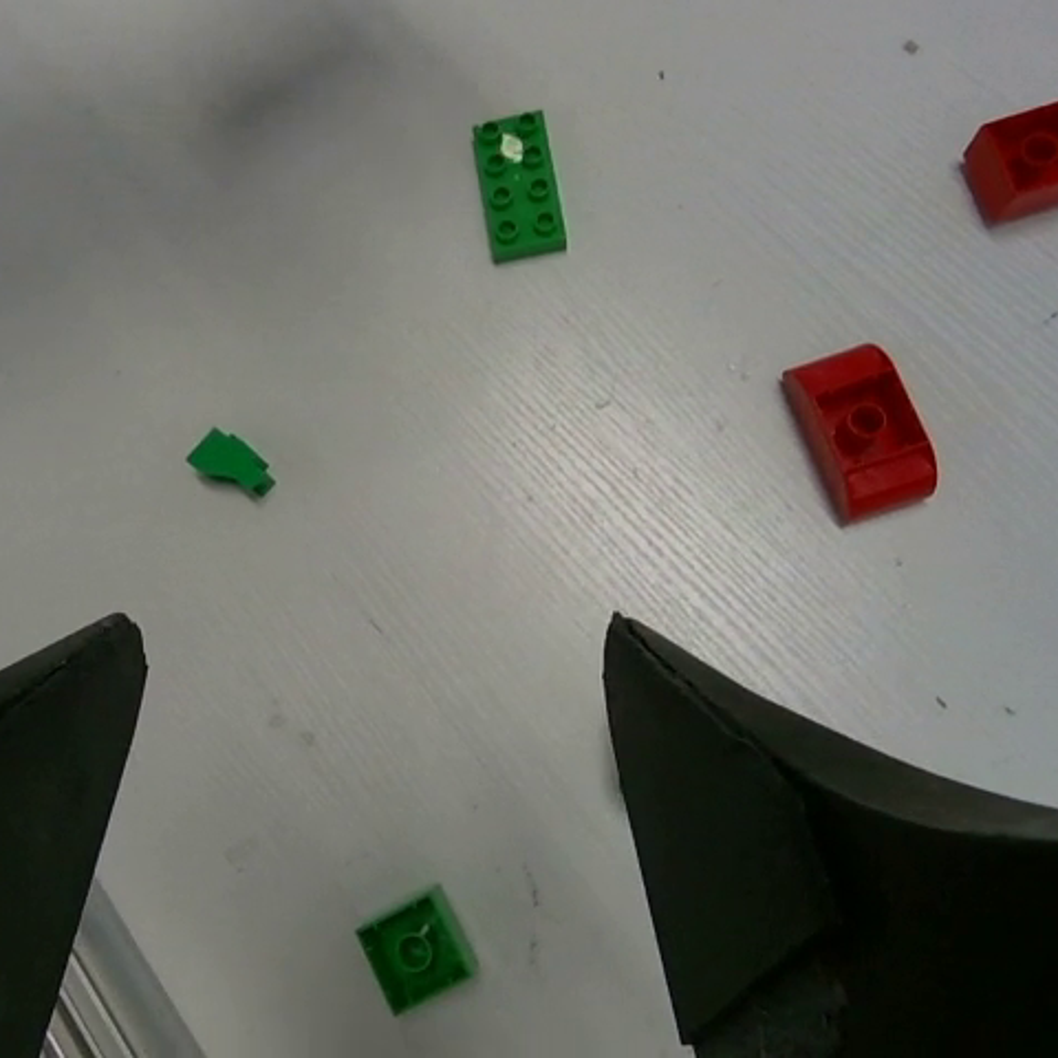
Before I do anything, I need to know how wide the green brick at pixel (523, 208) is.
3.0 cm.
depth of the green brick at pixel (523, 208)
36.5 cm.
